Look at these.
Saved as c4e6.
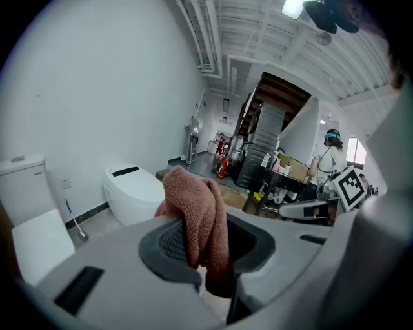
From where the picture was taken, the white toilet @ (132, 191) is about 0.62 metres away.
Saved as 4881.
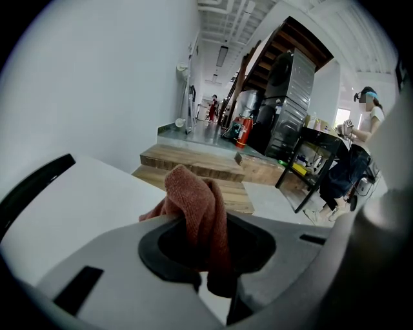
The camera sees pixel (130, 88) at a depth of 0.45 metres.
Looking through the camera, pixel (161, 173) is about 0.81 metres away.
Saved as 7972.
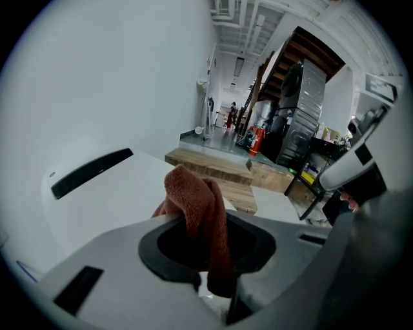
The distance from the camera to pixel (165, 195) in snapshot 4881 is 0.19 metres.
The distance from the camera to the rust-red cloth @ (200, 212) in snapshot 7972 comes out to 0.08 metres.
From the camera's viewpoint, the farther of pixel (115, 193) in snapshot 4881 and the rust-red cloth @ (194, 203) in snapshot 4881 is pixel (115, 193) in snapshot 4881.
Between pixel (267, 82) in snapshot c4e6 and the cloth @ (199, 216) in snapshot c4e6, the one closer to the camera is the cloth @ (199, 216) in snapshot c4e6.
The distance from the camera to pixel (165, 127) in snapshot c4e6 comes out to 1.50 metres.
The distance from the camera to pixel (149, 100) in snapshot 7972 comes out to 0.58 metres.
